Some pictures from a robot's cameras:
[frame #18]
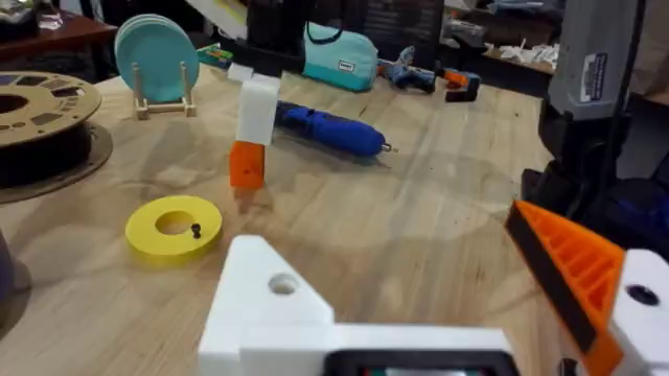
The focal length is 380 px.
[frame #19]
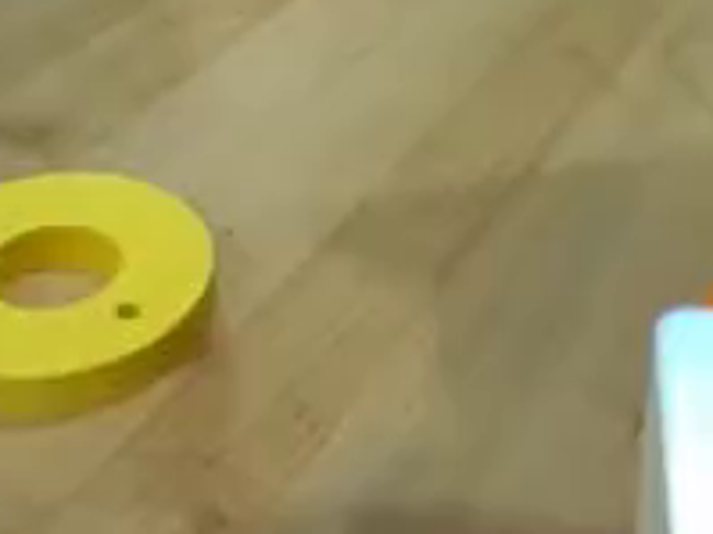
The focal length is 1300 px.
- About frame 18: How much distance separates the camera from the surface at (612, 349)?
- 133 millimetres.
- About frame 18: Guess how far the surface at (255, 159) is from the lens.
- 446 millimetres.
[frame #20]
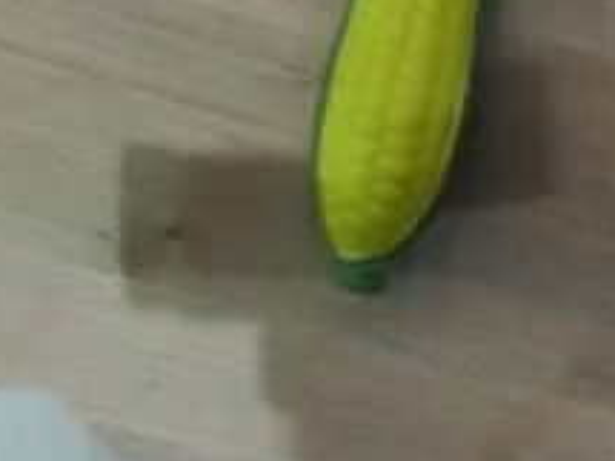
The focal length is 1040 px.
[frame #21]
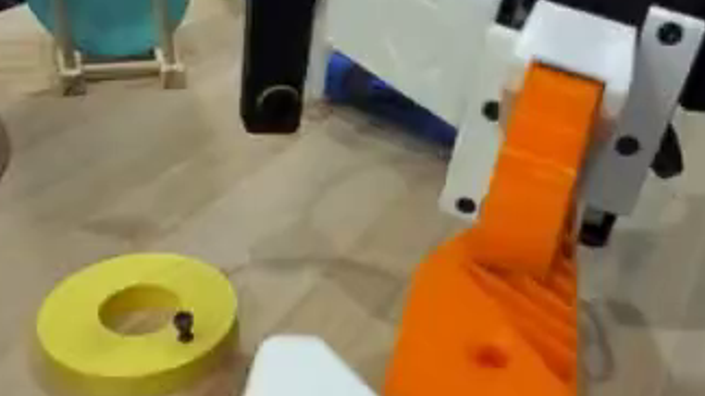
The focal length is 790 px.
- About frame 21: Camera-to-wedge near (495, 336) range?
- 164 millimetres.
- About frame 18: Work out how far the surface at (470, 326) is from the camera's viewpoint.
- 342 millimetres.
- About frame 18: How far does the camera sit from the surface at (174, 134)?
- 550 millimetres.
